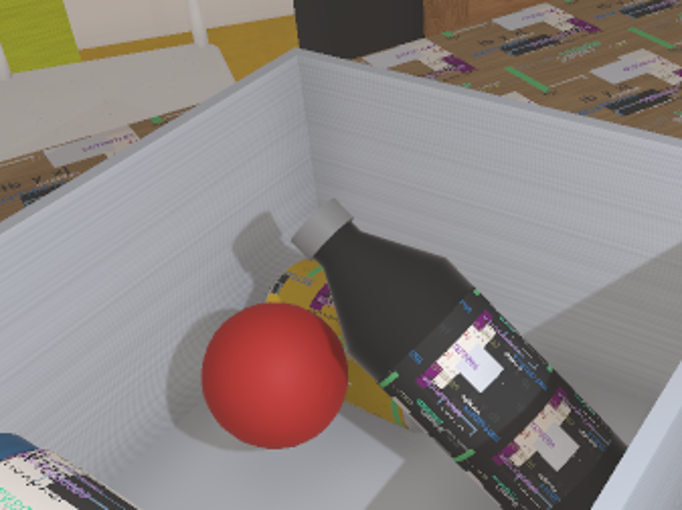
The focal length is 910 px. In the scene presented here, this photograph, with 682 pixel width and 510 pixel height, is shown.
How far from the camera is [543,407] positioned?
1.346 ft

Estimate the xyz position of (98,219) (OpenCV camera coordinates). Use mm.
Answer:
(-116, -15, 460)

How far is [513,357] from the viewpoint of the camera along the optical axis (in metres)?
0.417

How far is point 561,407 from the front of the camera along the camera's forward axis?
0.414 meters

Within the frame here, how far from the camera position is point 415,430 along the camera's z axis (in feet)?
1.642

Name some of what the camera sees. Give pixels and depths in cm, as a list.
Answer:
- bottle (464,375): 40.9 cm

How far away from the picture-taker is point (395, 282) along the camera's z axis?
0.419 meters

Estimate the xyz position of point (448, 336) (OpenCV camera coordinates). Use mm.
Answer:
(49, 38, 411)

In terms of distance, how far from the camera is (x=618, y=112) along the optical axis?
2.726 feet

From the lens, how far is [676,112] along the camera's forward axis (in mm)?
822

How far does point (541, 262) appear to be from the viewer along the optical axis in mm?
517
